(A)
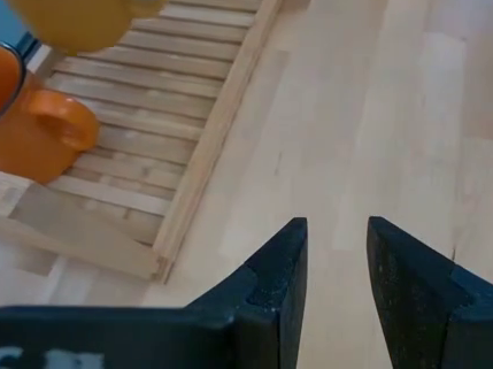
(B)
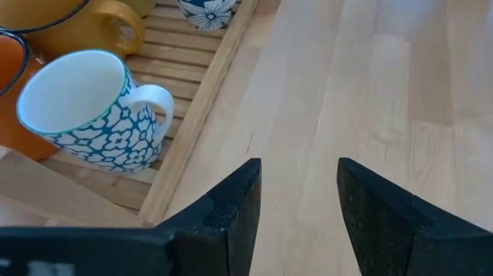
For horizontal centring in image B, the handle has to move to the right.
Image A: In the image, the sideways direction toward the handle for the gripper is left.
